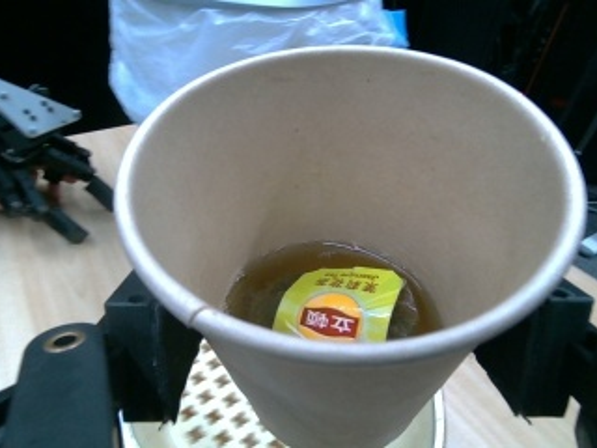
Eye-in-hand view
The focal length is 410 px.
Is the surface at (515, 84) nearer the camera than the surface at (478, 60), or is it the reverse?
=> The closer one is the surface at (478, 60).
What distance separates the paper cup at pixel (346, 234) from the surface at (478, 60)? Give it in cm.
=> Best guess: 165.4 cm.
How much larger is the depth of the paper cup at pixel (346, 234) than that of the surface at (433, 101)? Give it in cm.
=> It's 5.1 cm farther away.
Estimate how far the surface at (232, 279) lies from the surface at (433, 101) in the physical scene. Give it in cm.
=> roughly 7.2 cm
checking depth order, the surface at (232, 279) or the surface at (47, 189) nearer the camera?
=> The surface at (232, 279) is nearer the lens.
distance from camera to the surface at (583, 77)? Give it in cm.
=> 130.8 cm.
